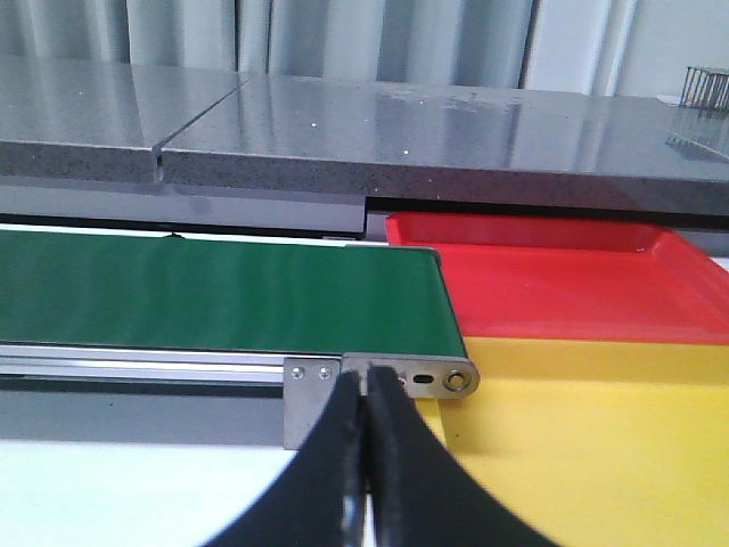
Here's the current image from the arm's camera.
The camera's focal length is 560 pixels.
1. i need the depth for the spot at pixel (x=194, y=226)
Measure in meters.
Close to 0.646m.
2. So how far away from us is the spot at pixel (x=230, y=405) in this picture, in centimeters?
Roughly 38.4cm from the viewpoint.
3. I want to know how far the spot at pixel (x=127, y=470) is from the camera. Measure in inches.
I'd estimate 12.9in.
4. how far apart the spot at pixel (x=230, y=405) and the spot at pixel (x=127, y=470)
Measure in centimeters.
Around 7.6cm, point to point.
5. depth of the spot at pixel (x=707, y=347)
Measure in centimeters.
Estimated at 42.2cm.
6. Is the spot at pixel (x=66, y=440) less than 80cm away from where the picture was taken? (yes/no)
Yes
